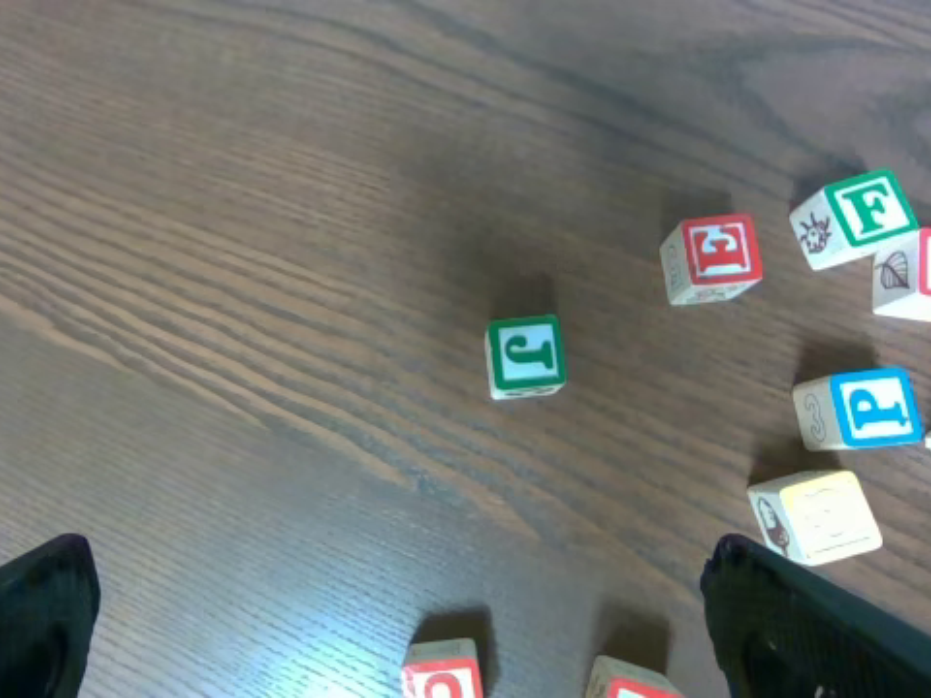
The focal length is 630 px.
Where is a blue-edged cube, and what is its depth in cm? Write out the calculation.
Location: (858, 413)
Endpoints: (853, 374), (862, 449)
Size in pixels = √((862 - 853)² + (449 - 374)²) = 76 px
Actual size ≈ 3.0 cm
Distance from the camera = focal length × actual size / size in pixels = 630 × 3.0 / 76 = 24.9 cm
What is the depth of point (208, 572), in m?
0.291
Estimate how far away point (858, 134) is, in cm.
30.0
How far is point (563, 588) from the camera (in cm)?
27.4
